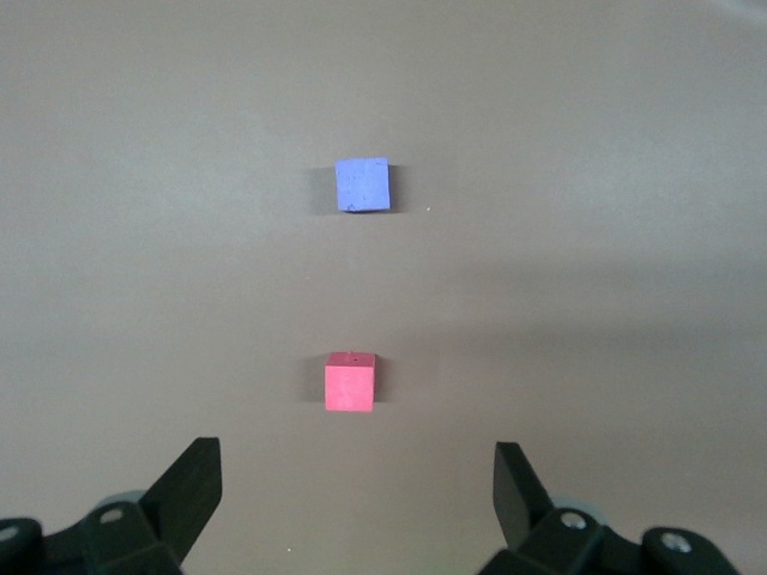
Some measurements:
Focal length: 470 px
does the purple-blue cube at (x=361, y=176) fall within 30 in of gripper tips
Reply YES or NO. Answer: YES.
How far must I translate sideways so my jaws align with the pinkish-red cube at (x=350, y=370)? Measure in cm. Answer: Left 3.6 cm.
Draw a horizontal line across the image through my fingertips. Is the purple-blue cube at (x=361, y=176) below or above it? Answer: Above.
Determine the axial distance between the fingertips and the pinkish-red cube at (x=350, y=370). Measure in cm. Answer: Roughly 41.2 cm.
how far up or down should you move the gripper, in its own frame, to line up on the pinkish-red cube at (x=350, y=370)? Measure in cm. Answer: Down 7.2 cm.
